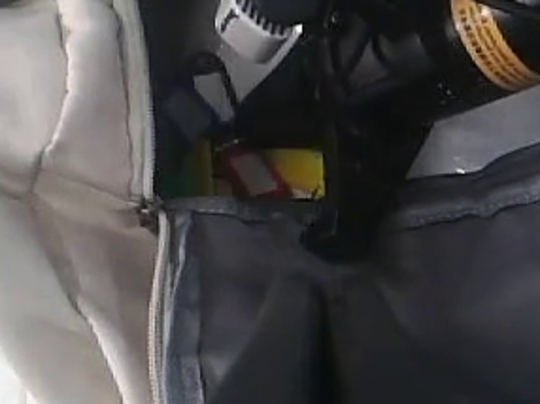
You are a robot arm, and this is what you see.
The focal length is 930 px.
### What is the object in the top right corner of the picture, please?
It is a black cylindrical object with an orange label printed with dark text.

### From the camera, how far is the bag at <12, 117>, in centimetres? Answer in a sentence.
The camera's distance to the bag at <12, 117> comes out to 32.5 cm.

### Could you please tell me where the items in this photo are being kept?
Inside an open zippered bag.

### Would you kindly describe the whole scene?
The photo looks into an open bag with a light beige outside and a dark grey lining, with a zipper running down the left side. Inside are a black cylindrical object with an orange label, a white ridged item, and some yellow and red items lower down. A dark shape reaches over the edge of the lining near the middle.

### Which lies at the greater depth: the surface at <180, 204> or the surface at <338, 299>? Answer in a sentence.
Between the surface at <180, 204> and the surface at <338, 299>, the one lying at greater depth is the surface at <180, 204>.

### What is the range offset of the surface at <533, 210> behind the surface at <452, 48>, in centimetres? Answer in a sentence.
The extra depth of the surface at <533, 210> over the surface at <452, 48> is 6.7 cm.

